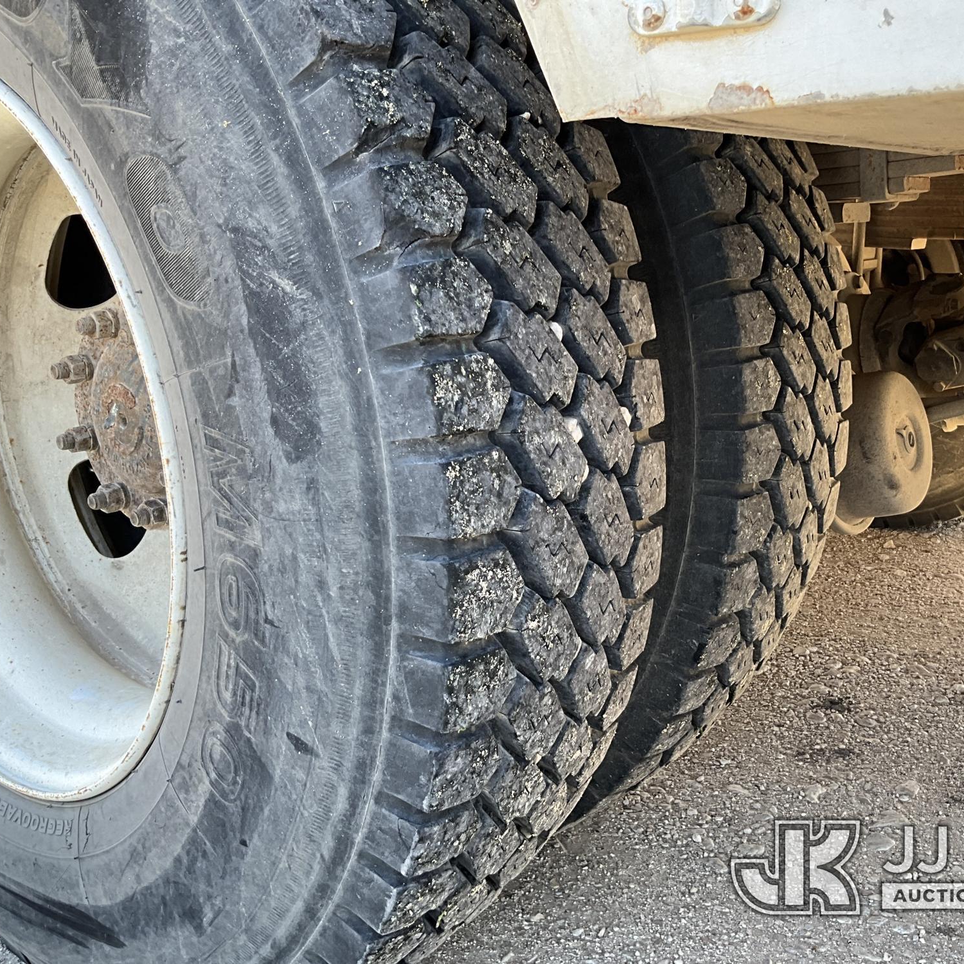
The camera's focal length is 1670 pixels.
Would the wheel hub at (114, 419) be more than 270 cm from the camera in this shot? No.
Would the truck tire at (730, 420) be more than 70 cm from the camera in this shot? Yes.
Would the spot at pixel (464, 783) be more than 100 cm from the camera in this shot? Yes.
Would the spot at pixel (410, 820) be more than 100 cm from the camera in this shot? Yes.
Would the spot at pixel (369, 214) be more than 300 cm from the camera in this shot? No.
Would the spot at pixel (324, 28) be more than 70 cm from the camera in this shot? Yes.
